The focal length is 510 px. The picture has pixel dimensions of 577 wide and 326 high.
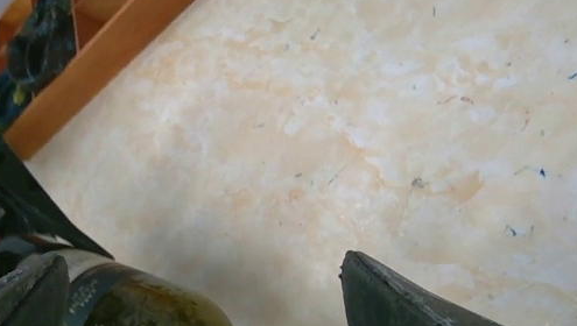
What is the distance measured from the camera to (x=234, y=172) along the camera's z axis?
0.398m

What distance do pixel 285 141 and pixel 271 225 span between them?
65mm

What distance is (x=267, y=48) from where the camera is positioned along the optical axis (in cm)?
42.9

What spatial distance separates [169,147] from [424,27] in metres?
0.235

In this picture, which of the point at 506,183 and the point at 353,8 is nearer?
the point at 506,183

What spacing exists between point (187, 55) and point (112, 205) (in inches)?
6.44

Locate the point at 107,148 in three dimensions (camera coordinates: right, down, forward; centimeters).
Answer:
(-18.9, -1.6, 51.0)

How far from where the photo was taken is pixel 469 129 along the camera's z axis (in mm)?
309

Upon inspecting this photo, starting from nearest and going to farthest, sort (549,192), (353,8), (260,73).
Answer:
(549,192) < (353,8) < (260,73)

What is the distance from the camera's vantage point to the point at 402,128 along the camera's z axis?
0.333m

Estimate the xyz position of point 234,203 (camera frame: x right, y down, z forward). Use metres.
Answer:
(-0.042, 0.031, 0.386)

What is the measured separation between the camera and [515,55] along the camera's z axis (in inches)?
12.24

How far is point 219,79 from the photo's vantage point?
449 mm

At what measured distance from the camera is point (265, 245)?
357 millimetres

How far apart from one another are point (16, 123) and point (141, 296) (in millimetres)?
398

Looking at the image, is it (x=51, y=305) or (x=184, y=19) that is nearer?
(x=51, y=305)

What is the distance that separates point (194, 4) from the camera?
513mm

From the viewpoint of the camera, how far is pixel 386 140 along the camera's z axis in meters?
0.336

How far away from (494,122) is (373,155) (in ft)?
0.237

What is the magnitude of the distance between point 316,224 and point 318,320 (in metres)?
0.063

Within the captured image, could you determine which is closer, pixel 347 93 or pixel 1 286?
pixel 1 286

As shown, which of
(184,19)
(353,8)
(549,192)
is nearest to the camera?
(549,192)

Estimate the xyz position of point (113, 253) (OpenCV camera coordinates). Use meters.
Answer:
(-0.162, 0.083, 0.446)
